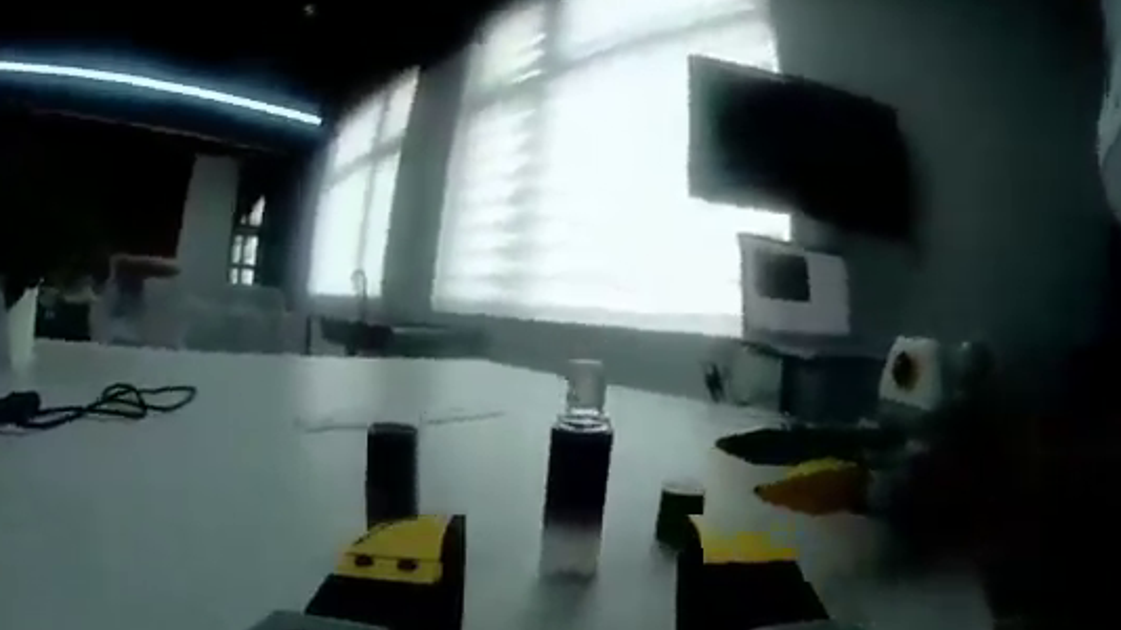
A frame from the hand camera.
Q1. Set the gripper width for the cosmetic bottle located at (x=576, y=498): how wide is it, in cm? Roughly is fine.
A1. 3 centimeters, roughly.

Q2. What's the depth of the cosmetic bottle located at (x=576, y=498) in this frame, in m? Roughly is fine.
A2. Maybe 0.21 meters.

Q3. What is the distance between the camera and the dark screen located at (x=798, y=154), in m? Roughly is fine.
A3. Roughly 0.87 meters from the viewpoint.

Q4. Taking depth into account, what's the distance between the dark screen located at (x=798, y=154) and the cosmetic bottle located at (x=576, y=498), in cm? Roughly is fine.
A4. Close to 100 centimeters.

